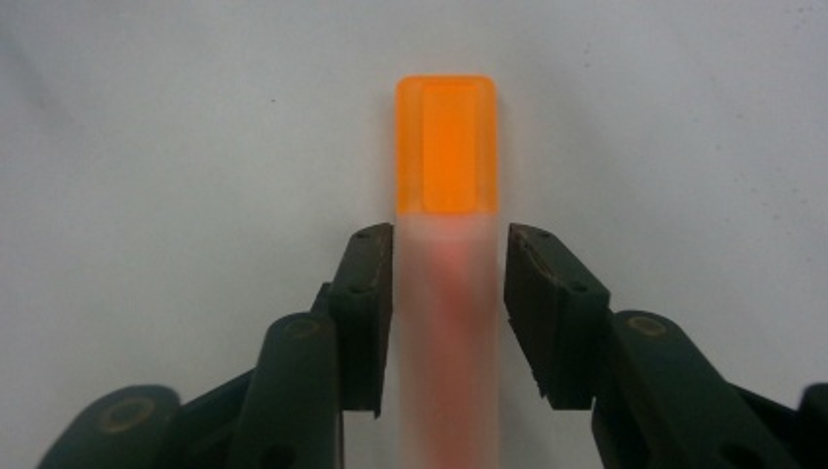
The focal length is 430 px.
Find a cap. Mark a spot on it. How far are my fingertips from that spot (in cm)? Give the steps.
Where the fingertips would meet: at (446, 266), depth ≈ 11.2 cm
Cap: at (446, 147), depth ≈ 10.3 cm
Ahead = object depth − fingertip depth = 10.3 − 11.2 = -0.9 cm
Right of the fingertips ≈ -0.1 cm
Down from the fingertips ≈ -3.0 cm
Straight-line distance = √(ahead² + right² + down²) = √((-0.9)² + (-0.1)² + (-3.0)²) = 3.1 cm
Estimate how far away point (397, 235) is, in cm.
9.3
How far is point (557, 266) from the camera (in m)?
0.08
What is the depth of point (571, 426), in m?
0.12
